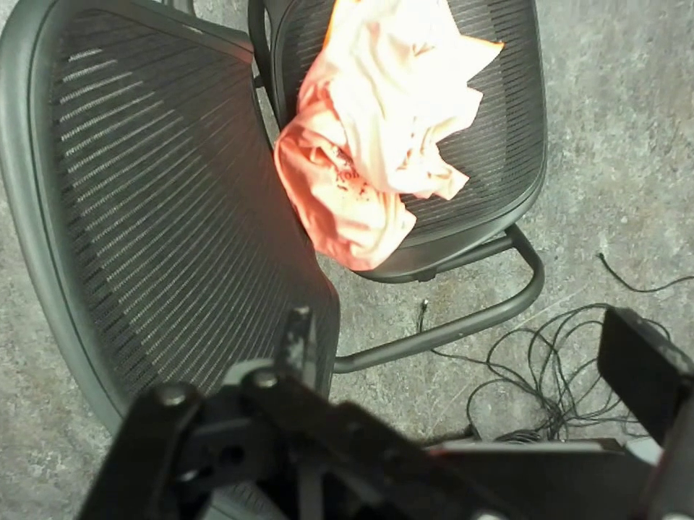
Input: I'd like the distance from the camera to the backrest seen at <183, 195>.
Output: 18.5 inches
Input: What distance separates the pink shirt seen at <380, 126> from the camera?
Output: 31.8 inches
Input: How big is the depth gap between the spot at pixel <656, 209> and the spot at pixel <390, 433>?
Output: 57.0 inches
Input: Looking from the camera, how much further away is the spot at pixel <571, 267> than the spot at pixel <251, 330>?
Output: 39.0 inches
